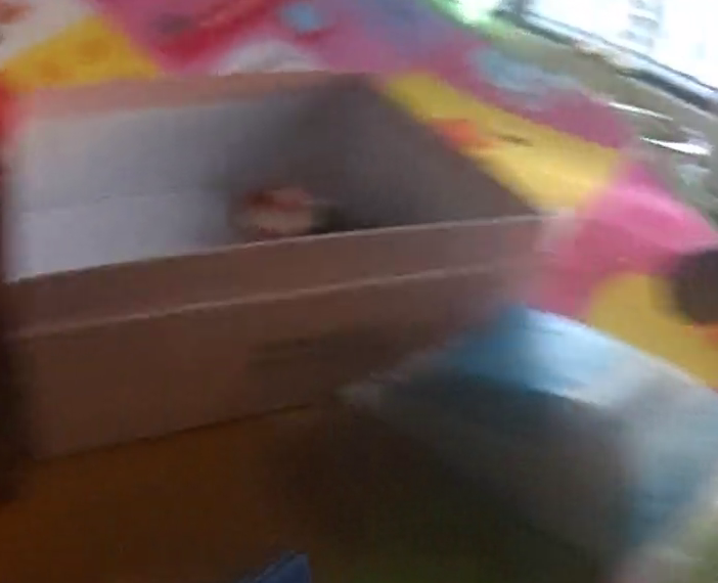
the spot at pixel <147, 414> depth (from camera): 24.4 centimetres
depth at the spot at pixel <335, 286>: 25.3 centimetres
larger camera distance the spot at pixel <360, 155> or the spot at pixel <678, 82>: The spot at pixel <678, 82>
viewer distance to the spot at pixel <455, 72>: 65.8 centimetres
